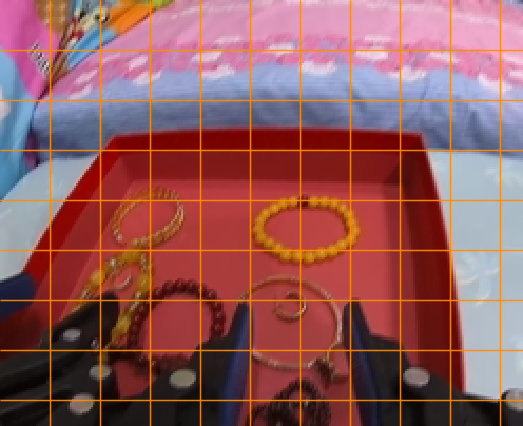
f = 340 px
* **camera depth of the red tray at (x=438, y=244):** 15.5 cm
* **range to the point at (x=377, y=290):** 18.9 cm
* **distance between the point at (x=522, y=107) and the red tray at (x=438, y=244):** 23.3 cm
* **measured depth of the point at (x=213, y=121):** 34.0 cm
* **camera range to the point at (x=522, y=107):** 25.7 cm
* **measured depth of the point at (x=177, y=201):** 25.4 cm
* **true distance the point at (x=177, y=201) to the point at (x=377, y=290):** 15.5 cm
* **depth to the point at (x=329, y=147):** 23.4 cm
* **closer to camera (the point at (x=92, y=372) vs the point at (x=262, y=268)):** the point at (x=92, y=372)
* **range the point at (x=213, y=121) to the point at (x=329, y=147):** 15.1 cm
